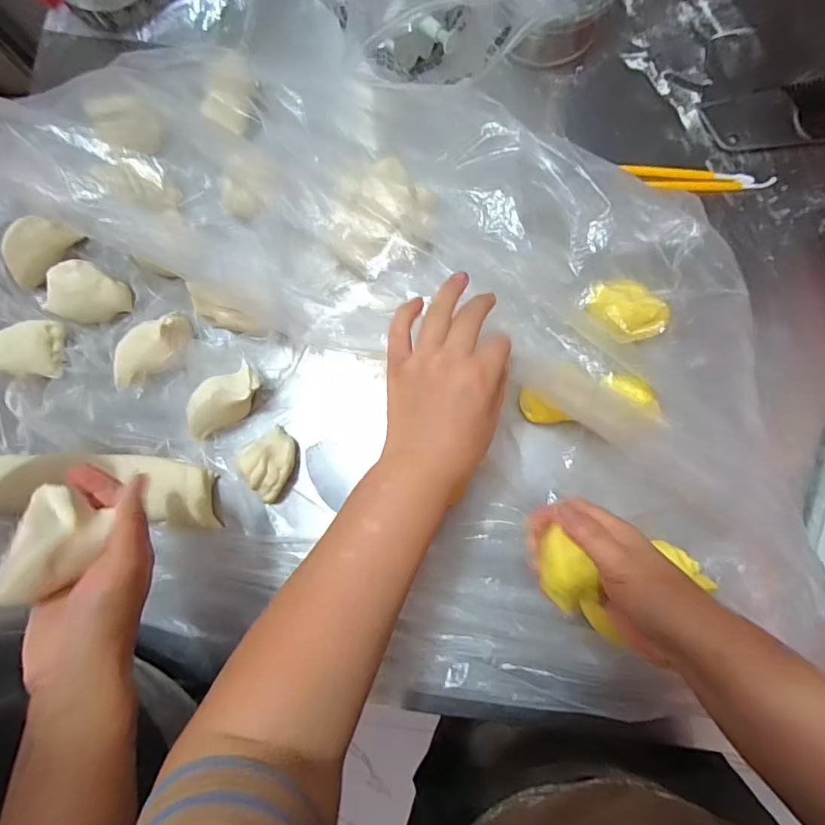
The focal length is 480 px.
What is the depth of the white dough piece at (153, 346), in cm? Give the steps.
Endpoints: (113, 365), (192, 328)
Real size ≈ 8.2 cm
Size in the image = √((192 - 113)² + (365 - 328)²) = 87 px
Distance = focal length × real size / size in the image = 480 × 8.2 / 87 = 45.2 cm
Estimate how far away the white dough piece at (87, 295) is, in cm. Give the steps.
Endpoints: (41, 304), (134, 303)
Real size ≈ 9.2 cm
Size in the image = √((134 - 41)² + (304 - 303)²) = 93 px
Distance = focal length × real size / size in the image = 480 × 9.2 / 93 = 47.5 cm
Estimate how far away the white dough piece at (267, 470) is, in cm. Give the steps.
Endpoints: (248, 487), (295, 440)
Real size ≈ 6.1 cm
Size in the image = √((295 - 248)² + (487 - 440)²) = 66 px
Distance = focal length × real size / size in the image = 480 × 6.1 / 66 = 44.4 cm
